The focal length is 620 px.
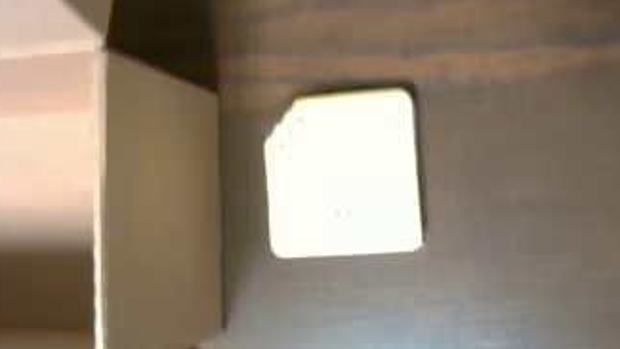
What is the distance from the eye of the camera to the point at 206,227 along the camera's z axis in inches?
13.13

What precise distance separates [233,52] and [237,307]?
0.141 metres

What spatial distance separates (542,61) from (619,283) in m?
0.116

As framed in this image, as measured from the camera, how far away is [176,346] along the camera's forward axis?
0.982 ft

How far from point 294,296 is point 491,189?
0.120 meters

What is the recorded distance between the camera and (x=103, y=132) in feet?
0.862

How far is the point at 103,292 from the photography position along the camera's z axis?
0.256 metres

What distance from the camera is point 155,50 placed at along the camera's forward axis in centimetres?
37.4

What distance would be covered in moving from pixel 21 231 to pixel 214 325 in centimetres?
14.0

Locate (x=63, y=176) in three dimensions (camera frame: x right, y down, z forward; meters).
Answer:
(-0.141, 0.002, 0.388)

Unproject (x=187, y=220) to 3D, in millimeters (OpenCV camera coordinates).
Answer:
(-58, 23, 316)

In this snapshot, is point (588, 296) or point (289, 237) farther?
point (289, 237)

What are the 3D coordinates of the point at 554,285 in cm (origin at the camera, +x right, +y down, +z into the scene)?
(12.1, 5.5, 29.0)

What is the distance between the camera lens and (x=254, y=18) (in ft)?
1.159

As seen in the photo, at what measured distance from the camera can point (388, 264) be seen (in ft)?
1.049

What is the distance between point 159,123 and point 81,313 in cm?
14.6

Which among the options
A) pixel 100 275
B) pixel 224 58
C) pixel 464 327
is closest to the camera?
pixel 100 275

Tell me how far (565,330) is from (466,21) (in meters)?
0.164

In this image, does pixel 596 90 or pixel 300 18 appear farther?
pixel 300 18

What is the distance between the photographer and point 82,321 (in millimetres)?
380

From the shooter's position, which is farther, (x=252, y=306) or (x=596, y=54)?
(x=252, y=306)

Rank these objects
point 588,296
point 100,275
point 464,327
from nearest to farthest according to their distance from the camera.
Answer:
point 100,275 → point 588,296 → point 464,327

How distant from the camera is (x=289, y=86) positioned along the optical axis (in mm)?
344
